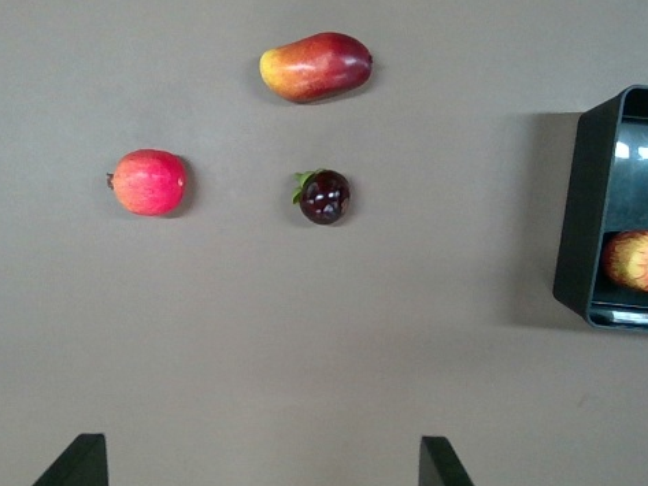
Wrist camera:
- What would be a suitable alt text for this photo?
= Colourful fruit on a grey surface next to a dark container, seen from above by a gripper camera.
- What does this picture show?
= Three pieces of fruit, or fruit-like objects, lie on a plain grey surface beside a dark bin holding another one, with two dark gripper fingers at the bottom edge.
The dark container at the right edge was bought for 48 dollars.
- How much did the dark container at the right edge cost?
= It cost 48 dollars.
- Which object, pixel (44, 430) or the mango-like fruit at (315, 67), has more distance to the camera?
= pixel (44, 430)
